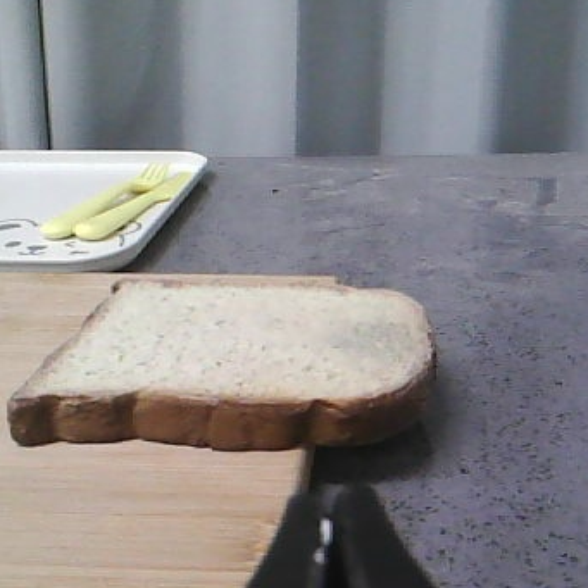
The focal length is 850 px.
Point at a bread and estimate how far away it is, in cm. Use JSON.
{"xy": [223, 362], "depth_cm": 30.1}
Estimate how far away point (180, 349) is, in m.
0.313
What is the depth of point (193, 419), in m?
0.277
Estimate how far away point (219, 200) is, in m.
0.617
